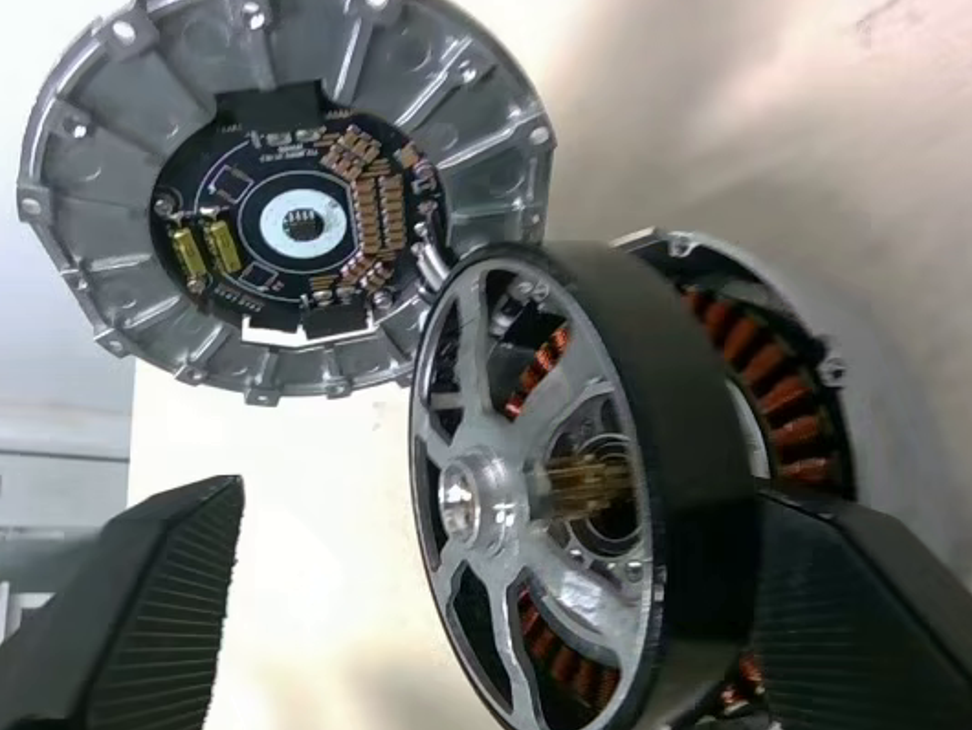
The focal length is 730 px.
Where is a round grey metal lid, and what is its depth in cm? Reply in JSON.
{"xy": [257, 287], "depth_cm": 14.9}
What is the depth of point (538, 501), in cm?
11.5
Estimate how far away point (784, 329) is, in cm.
11.1
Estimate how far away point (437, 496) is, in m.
0.148
